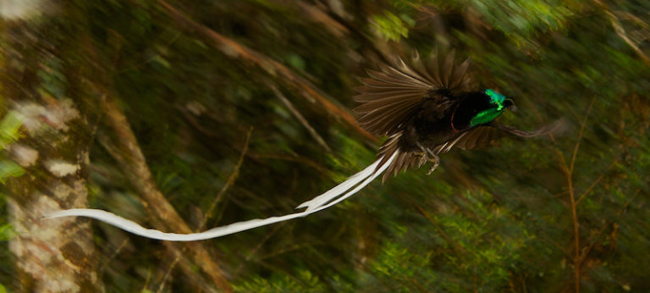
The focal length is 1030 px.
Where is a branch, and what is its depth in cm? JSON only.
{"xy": [300, 118], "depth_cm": 266.2}
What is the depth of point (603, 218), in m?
2.512
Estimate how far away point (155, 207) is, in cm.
249.7
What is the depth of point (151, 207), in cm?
250.2
